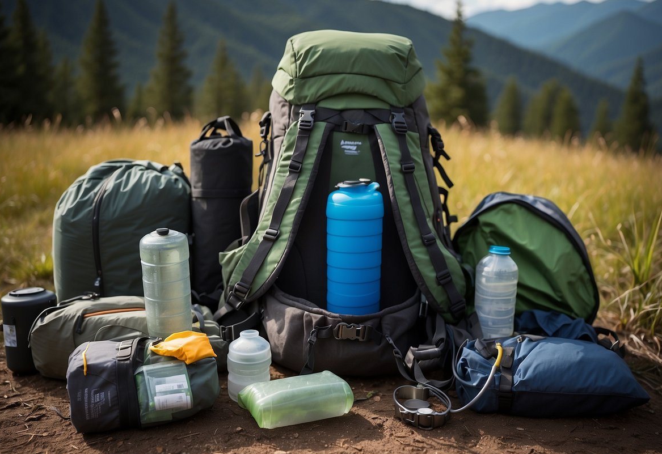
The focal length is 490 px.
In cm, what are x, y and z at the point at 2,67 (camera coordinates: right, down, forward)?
(-1957, -953, 2908)

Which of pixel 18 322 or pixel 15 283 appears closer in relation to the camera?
pixel 18 322

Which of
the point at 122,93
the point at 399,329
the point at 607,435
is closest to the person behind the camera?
the point at 607,435

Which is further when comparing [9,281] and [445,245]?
[9,281]

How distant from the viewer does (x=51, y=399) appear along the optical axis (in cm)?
276

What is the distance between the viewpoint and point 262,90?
6132 centimetres

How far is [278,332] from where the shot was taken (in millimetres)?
3054

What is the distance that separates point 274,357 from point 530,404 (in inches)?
59.3

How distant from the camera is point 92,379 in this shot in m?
2.34

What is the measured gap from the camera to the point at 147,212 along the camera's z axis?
3.45 meters

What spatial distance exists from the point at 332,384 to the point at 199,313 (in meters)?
1.03

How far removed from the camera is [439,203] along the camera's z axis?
3.39 metres

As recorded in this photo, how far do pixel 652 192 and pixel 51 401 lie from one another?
601 centimetres

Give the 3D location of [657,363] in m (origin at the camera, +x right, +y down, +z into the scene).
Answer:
(2.23, 0.93, 3.36)

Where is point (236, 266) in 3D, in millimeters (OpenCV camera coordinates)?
(-610, 254, 3176)

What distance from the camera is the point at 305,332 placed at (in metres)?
2.95

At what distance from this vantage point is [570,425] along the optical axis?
258 cm

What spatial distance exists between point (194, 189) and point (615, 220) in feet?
14.0

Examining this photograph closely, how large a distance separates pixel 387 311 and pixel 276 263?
0.75 meters

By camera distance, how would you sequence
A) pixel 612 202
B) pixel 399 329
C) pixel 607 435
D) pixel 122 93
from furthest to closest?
pixel 122 93
pixel 612 202
pixel 399 329
pixel 607 435

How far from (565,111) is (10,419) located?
6713 cm

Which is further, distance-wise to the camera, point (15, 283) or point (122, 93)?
point (122, 93)

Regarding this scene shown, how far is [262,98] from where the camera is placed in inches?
2123
